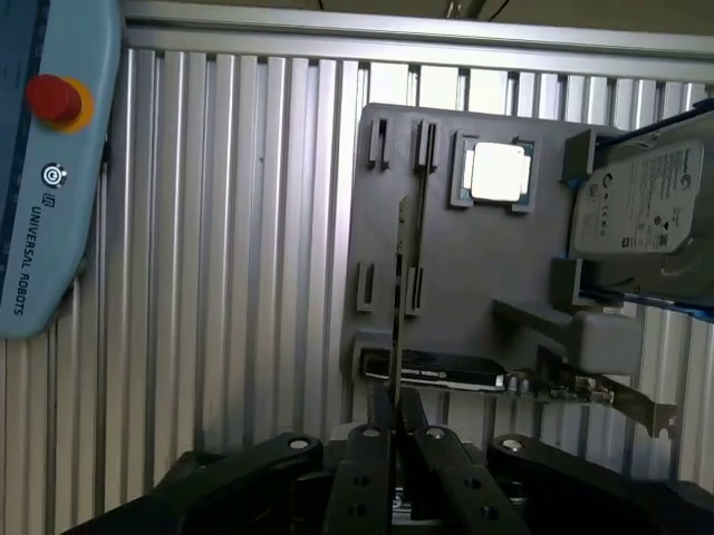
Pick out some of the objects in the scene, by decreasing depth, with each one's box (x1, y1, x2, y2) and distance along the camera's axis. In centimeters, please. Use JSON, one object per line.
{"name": "silver computer processor", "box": [463, 143, 531, 203], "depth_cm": 32.8}
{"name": "black graphics card", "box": [359, 348, 506, 391], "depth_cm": 27.5}

